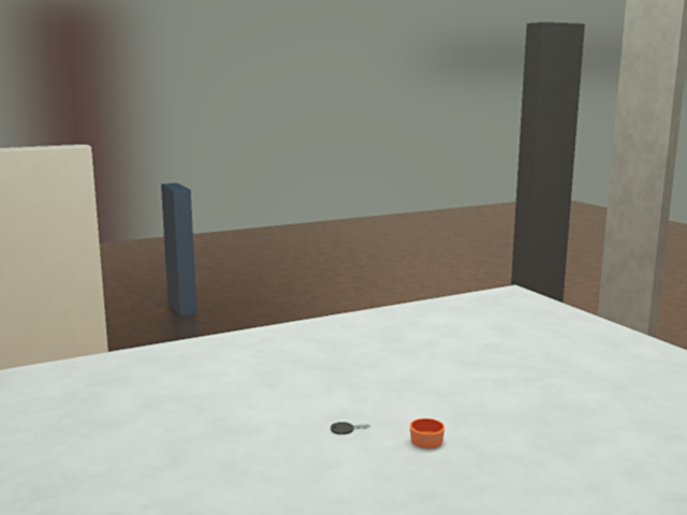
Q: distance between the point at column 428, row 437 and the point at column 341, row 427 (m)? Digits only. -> 0.105
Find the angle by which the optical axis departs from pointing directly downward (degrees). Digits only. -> 76
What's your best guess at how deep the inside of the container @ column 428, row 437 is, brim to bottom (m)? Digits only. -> 0.015
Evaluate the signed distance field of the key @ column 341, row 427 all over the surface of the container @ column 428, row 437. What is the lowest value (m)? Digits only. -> 0.050
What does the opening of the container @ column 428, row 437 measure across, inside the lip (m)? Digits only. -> 0.035
